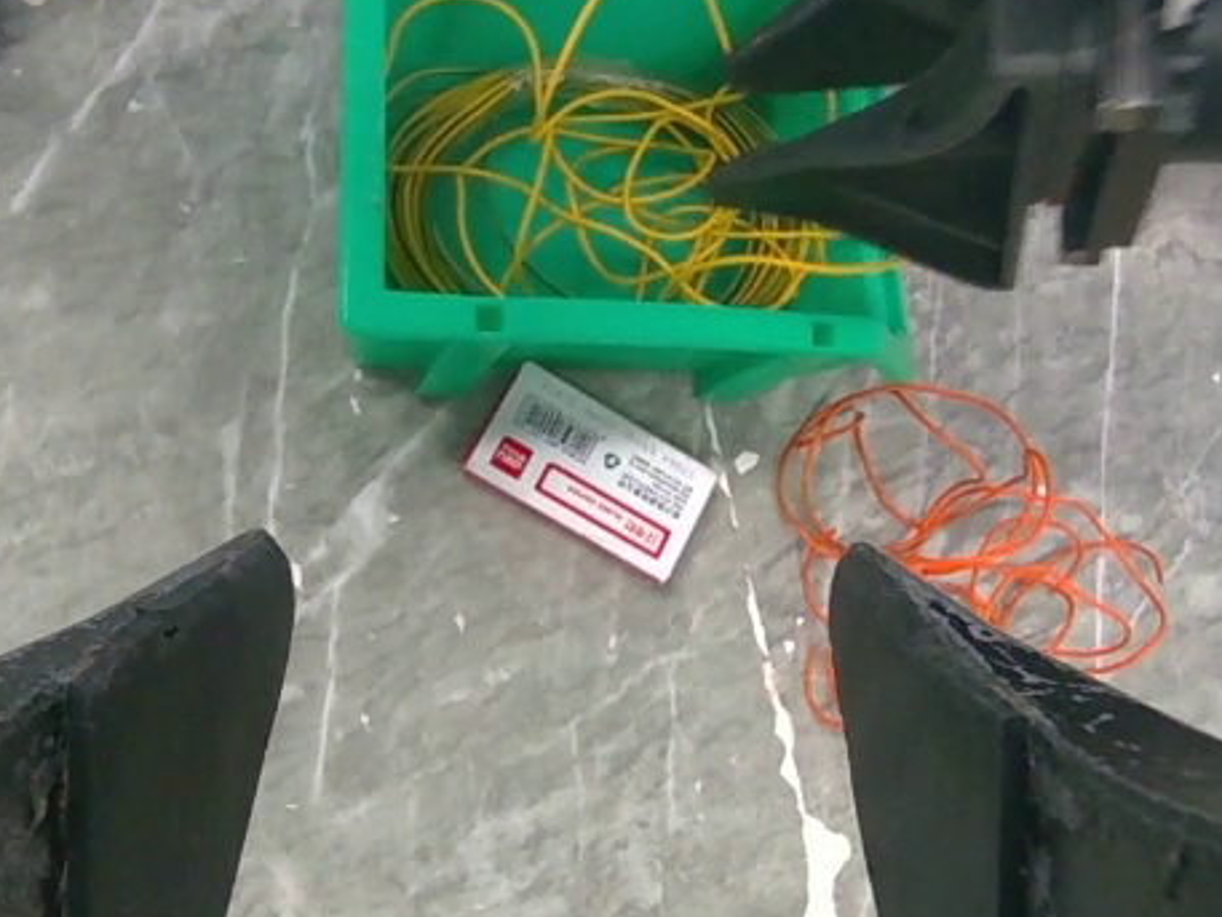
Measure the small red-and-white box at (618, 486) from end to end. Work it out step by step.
Physical span ≈ 7.0 cm
Endpoints: (492, 415), (694, 529)
Span in pixels = sqrt((694 - 492)^2 + (529 - 415)^2) = 232 px
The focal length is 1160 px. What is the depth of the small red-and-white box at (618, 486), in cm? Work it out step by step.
Distance from the camera = focal length * physical span / span in pixels = 1160 * 7.0 / 232 = 35.0 cm
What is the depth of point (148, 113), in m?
0.340
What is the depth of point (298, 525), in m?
0.331
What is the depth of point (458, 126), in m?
0.349
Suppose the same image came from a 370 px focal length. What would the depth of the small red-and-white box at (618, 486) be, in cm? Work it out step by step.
Distance from the camera = focal length * physical span / span in pixels = 370 * 7.0 / 232 = 11.2 cm
